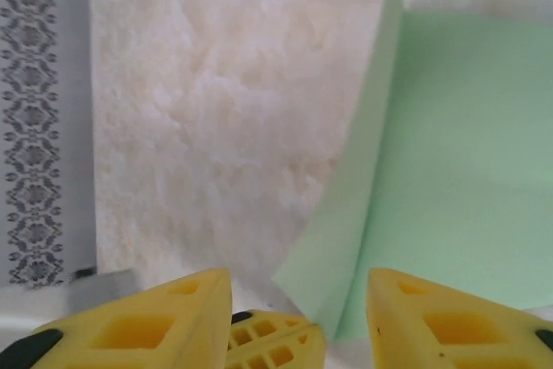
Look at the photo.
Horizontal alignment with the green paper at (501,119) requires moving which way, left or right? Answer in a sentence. Horizontally, the green paper at (501,119) is offset from the gripper to the right.
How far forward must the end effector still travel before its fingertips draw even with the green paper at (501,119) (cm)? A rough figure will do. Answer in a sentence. Moving straight along its axis, the tool tip reaches the level of the green paper at (501,119) after 8 cm.
